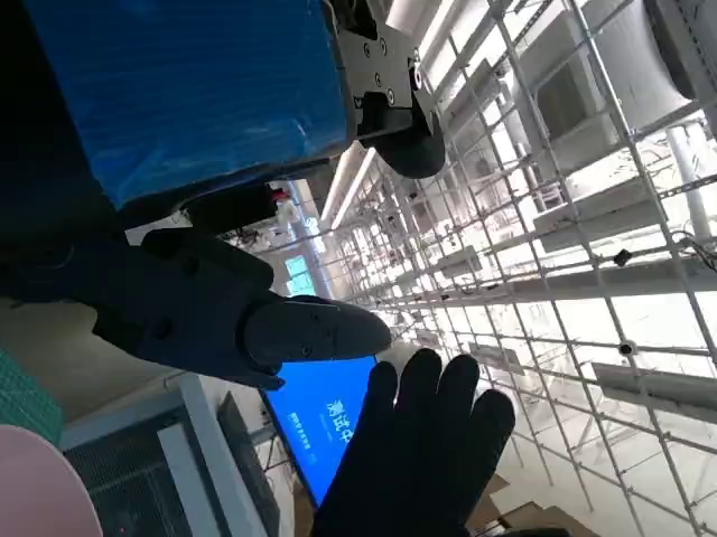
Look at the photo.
Give me the range from the camera to the surface at <319, 384>. (Unit: centimeters) Round it. Say it as you would aloud.
Answer: one hundred twenty-seven centimetres
Estimate depth: the surface at <205, 489>. (Unit: centimeters) Round it. Say it as you would aloud.
Answer: one hundred two centimetres
Identify whichever of the surface at <205, 514> and the surface at <329, 379> lies farther from the camera.
Answer: the surface at <329, 379>
Is it the case that the surface at <312, 413> is closer to the camera than the surface at <188, 429>? Answer yes or no.
Answer: no
Camera distance of the surface at <340, 429> (centimeters)? Round it. Say it as you would aloud.
Answer: one hundred twenty-eight centimetres
Next, the distance between the surface at <205, 489> and the surface at <312, 413>. (Unit: centimeters) Round it. Say it as you would aloud.
Answer: thirty-four centimetres
Estimate the distance that separates the surface at <205, 514> and the surface at <188, 429>. (Unit: centimeters) Round it. Say it as you would aloud.
Answer: nineteen centimetres
